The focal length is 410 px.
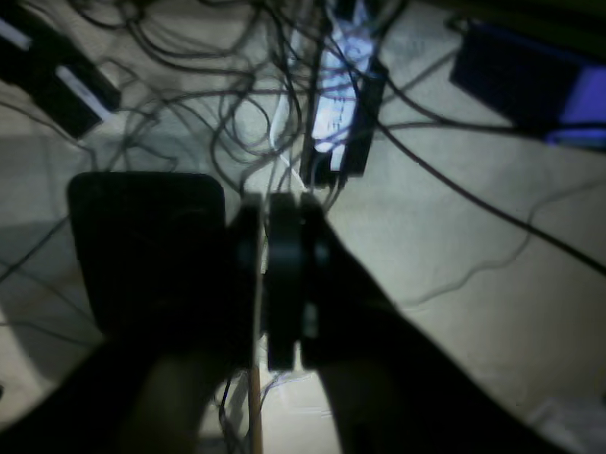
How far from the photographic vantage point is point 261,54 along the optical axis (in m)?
0.482

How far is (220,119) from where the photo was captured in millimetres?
514

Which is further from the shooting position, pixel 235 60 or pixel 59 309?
pixel 59 309

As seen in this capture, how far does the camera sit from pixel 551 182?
650 mm

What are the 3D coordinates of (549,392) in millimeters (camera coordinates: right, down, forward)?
(559, 379, 952)

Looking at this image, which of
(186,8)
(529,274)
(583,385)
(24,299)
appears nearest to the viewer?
(186,8)

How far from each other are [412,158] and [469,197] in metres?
0.119

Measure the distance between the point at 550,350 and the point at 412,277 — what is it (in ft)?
1.308

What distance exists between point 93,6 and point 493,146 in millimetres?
537

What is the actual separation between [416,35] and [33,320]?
67.2 cm

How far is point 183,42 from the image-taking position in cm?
46.7

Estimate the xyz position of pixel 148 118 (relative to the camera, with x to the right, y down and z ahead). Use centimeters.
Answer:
(-18.9, -13.2, 50.2)

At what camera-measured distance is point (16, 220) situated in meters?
0.534

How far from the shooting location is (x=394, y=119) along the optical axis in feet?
1.877

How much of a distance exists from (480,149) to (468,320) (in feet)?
1.194

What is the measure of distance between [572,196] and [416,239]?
24.3 centimetres

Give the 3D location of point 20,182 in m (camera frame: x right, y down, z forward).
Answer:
(-0.359, -0.056, 0.505)

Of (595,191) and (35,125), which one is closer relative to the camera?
(35,125)

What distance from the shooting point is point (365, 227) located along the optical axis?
2.206 feet

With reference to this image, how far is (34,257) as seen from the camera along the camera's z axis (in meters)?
0.556

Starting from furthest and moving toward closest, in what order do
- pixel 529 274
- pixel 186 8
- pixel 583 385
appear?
1. pixel 583 385
2. pixel 529 274
3. pixel 186 8

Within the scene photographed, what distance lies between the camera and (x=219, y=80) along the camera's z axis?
492mm
